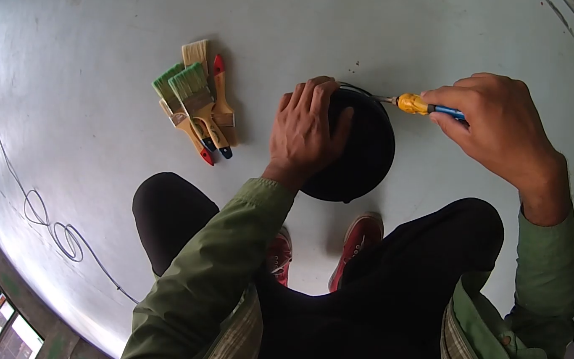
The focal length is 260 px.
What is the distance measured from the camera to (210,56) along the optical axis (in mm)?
525

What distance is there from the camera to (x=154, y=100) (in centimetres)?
61.4

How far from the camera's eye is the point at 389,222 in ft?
2.086

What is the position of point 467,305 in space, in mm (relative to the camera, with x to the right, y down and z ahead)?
(188, 138, 203)

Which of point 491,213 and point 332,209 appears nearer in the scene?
point 491,213

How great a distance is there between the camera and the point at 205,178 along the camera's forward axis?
0.679 metres

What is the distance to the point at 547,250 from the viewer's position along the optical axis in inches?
5.68

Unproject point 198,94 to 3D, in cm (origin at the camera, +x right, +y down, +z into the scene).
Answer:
(-20.3, -18.8, 53.8)

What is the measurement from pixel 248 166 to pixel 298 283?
41.0 centimetres

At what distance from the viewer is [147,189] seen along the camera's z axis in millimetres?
403

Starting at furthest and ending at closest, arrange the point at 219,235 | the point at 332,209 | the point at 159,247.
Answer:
the point at 332,209, the point at 159,247, the point at 219,235

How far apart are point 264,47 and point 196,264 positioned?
17.69 inches

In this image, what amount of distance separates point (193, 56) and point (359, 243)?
0.606 meters

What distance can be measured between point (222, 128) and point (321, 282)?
1.749ft

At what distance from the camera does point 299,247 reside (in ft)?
2.368

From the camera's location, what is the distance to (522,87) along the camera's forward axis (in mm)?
150

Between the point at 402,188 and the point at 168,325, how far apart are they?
1.883 ft

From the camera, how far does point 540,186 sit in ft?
0.437

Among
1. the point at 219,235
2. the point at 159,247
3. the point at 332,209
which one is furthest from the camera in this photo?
the point at 332,209

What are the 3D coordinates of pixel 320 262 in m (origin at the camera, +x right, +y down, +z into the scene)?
(0.095, 0.243, 0.725)

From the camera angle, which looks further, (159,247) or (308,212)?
(308,212)

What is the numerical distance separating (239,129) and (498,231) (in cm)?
56.4
